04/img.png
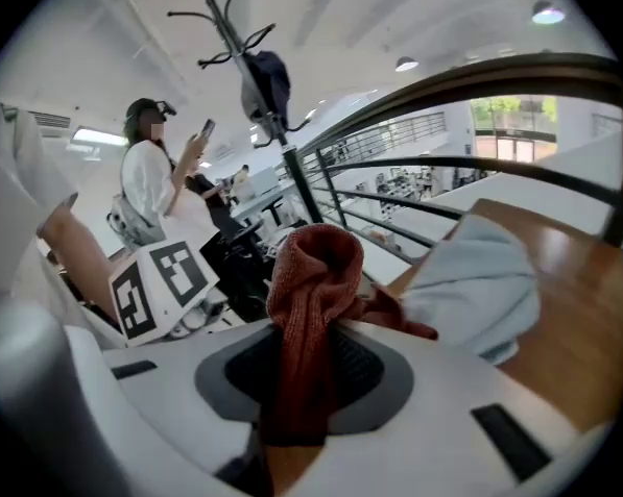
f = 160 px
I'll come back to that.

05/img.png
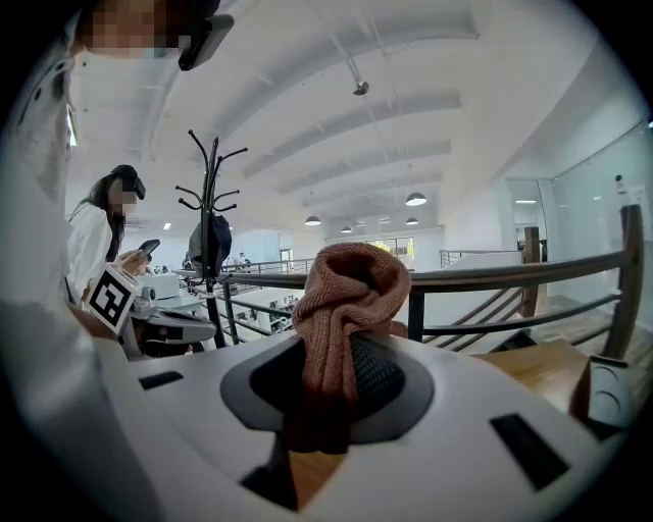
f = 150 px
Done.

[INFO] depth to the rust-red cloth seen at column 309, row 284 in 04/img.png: 8.0 centimeters
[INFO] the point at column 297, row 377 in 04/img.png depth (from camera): 6.3 centimeters
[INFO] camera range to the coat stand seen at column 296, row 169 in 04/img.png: 52.1 centimeters
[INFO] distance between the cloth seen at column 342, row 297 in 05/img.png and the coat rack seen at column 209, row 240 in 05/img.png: 74.1 centimeters
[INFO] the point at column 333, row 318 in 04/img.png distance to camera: 7.9 centimeters
